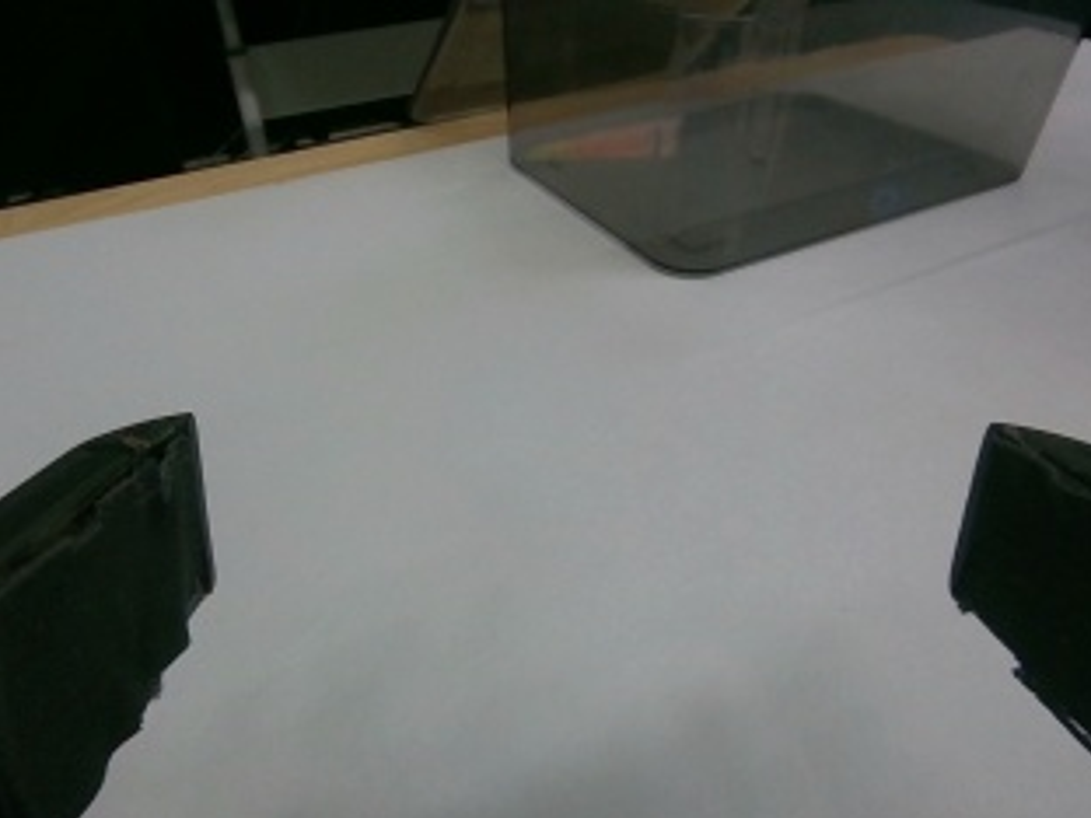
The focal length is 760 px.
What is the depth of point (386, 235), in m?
0.353
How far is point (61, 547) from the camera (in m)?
0.064
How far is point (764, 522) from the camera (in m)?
0.211
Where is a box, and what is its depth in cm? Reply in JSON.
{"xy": [788, 145], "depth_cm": 29.2}
